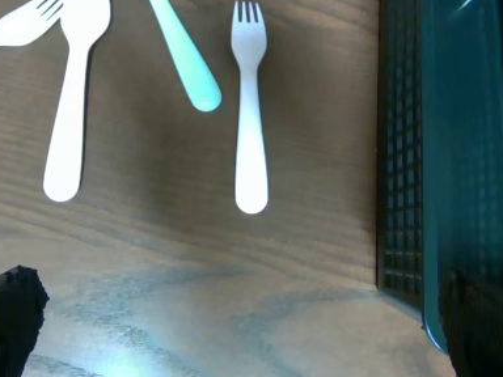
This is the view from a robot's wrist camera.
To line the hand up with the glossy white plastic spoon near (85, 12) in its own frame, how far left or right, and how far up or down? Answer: left: 10.8 cm / up: 2.2 cm
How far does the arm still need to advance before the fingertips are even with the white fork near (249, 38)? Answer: 24.5 cm
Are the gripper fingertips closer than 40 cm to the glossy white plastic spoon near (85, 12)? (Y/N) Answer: Y
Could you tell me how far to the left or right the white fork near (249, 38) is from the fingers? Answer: right: 1.0 cm
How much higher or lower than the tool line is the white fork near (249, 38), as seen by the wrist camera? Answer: up: 0.2 cm
